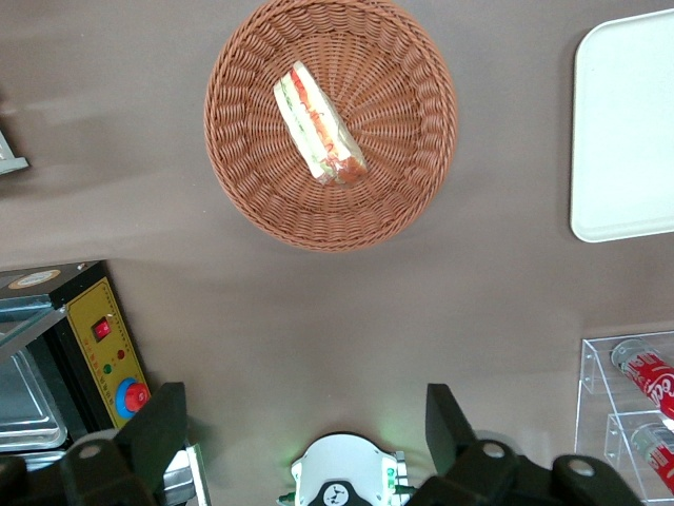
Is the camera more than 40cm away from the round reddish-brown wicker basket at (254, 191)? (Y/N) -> Y.
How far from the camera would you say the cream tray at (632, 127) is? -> Around 50.3cm.
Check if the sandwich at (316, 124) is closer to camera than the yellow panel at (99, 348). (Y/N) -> Y.
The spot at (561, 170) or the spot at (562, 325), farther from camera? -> The spot at (562, 325).
